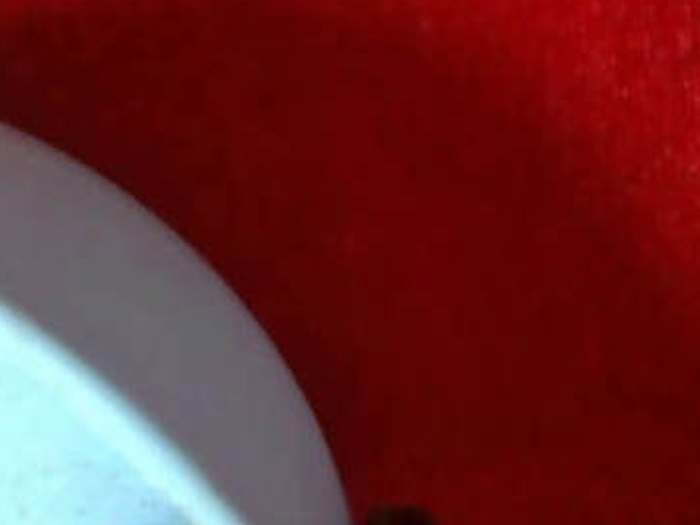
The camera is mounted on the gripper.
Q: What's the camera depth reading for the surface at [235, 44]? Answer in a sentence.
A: I'd estimate 0.122 metres.
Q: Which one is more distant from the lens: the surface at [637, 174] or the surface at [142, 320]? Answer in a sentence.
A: The surface at [637, 174] is further away.
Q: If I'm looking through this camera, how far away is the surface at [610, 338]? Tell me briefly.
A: About 0.130 metres.
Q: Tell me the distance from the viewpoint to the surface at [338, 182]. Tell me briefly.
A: Around 0.126 metres.
